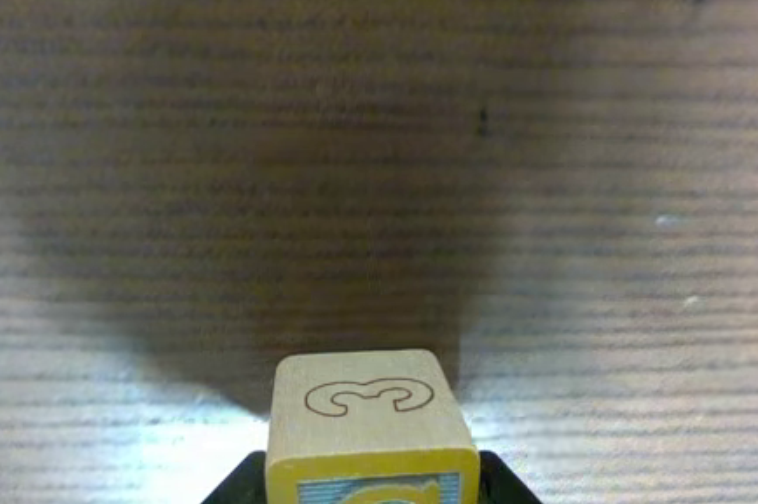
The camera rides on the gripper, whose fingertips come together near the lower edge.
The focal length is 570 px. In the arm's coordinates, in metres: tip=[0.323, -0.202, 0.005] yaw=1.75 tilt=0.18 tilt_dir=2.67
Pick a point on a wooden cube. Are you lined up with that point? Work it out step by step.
Wooden cube: at (372, 428)
Where the gripper would land: (358, 486)
Offset right in the picture ≈ 0.001 m
Offset up in the picture ≈ 0.018 m
Picture right, in the arm's axes = (cos(yaw), sin(yaw)) = (cos(1.75), sin(1.75)) = (-0.178, 0.984)
Picture up, in the arm's axes = (-sin(yaw), cos(yaw)) = (-0.984, -0.178)
Move = offset right · picture right + offset up · picture up = 0.001 · (-0.178, 0.984) + 0.018 · (-0.984, -0.178) = (-0.018, -0.002) m
Target = tip + move = (0.323, -0.202) + (-0.018, -0.002) = (0.305, -0.204) m
Length of the move = √((-0.018)² + (-0.002)²) = 0.018 m
Lined up (within 0.02 m)? 0.018 < 0.02, so yes
